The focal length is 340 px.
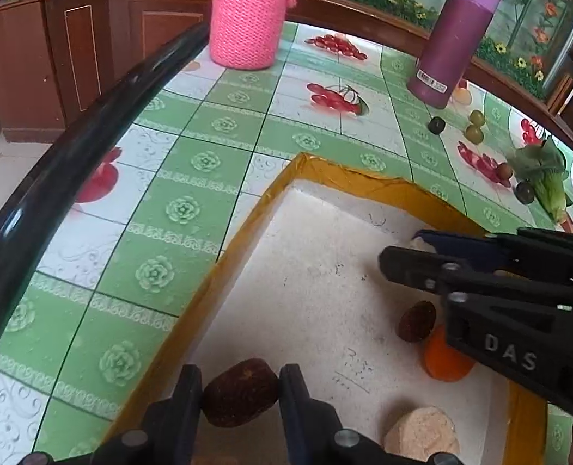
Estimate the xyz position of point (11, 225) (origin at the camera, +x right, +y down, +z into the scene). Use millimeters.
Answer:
(-164, -12, 152)

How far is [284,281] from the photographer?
0.592 feet

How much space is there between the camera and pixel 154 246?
17.7 cm

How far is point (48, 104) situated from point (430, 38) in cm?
135.7

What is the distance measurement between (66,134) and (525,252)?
1.063 ft

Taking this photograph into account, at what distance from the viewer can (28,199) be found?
0.547 ft

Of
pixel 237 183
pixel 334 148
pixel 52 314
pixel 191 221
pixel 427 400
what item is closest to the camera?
pixel 52 314

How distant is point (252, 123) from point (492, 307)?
23.0 cm

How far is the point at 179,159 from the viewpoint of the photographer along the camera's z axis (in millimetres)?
225

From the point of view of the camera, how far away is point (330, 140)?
28.1cm

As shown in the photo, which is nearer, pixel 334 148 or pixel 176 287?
pixel 176 287

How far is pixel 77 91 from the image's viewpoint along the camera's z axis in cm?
108.9

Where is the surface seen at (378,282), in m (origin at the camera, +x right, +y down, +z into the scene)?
(0.057, 0.029, 0.198)

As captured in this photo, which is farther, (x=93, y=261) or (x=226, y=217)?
(x=226, y=217)

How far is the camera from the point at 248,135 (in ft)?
0.85

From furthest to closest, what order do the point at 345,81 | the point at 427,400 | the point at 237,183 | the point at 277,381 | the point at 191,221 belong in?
the point at 345,81
the point at 237,183
the point at 191,221
the point at 427,400
the point at 277,381

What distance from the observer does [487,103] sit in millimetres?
472

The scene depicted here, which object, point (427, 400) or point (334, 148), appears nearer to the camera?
point (427, 400)

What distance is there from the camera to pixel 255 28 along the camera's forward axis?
0.977ft

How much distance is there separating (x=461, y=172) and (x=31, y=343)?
38.9 centimetres

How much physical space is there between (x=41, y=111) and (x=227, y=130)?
4.393 feet

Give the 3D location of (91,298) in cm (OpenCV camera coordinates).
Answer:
(-10.0, 3.1, 14.9)

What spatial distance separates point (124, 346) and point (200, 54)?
13.46 inches
